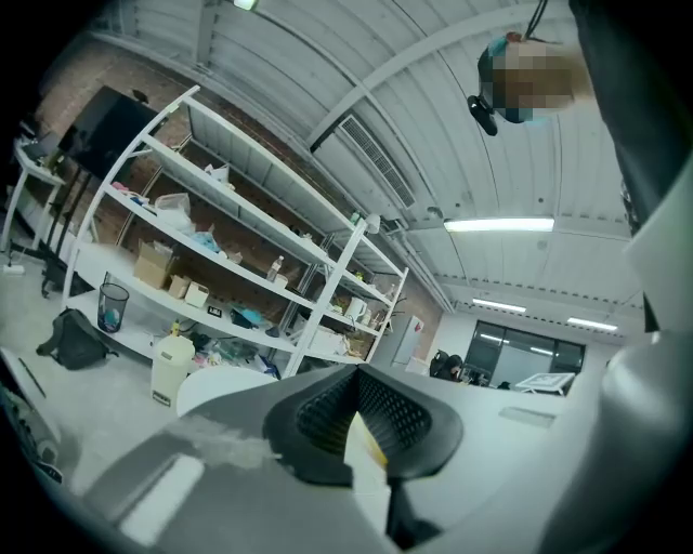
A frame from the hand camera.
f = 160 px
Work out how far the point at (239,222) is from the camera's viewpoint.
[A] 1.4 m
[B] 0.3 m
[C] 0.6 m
A

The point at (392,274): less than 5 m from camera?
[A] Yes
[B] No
A

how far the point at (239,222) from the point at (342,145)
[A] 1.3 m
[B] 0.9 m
A

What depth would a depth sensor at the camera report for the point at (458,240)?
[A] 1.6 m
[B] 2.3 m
B

